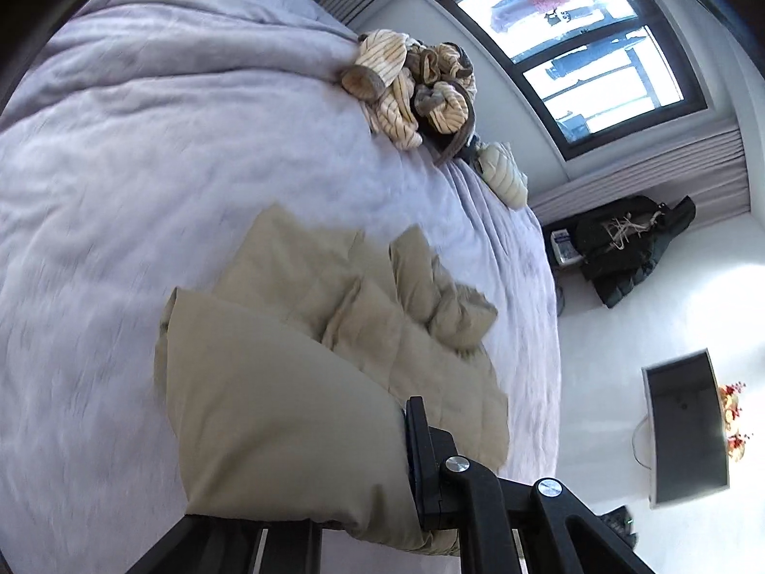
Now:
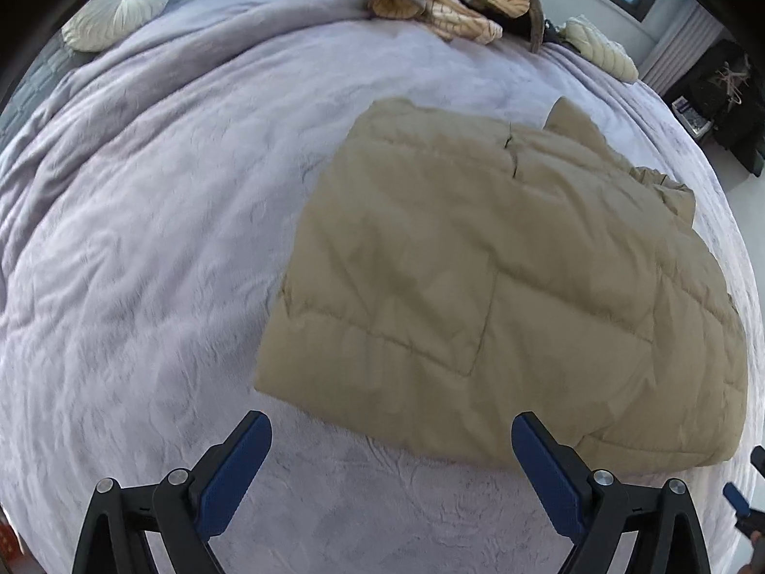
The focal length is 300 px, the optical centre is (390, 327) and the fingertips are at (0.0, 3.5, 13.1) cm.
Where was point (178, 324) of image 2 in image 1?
[114, 291]
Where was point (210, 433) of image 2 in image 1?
[118, 373]
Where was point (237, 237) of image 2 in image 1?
[167, 246]
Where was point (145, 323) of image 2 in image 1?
[84, 277]
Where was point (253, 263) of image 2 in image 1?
[173, 271]
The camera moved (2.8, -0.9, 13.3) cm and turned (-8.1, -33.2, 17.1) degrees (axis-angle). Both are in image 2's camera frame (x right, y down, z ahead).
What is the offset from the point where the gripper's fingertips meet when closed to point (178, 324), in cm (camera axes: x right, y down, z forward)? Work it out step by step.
In image 1: (114, 291)
Lens distortion: too large to triangulate
Depth ≈ 17.6 cm
Right of the camera ≈ -15.2 cm
Down from the camera ≈ -0.2 cm
Offset = (right, down, depth) - fingertips = (-15.2, -0.2, 17.6) - (0.0, 3.5, 13.1) = (-15.2, -3.7, 4.5) cm
Is that point where the fingertips would close? no
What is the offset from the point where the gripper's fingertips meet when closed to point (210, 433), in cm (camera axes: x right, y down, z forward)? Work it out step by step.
In image 1: (118, 373)
Lens distortion: too large to triangulate
Depth ≈ 15.5 cm
Right of the camera ≈ -11.3 cm
Down from the camera ≈ 6.6 cm
Offset = (right, down, depth) - fingertips = (-11.3, 6.6, 15.5) - (0.0, 3.5, 13.1) = (-11.3, 3.1, 2.4) cm
Is that point where the fingertips would close? no
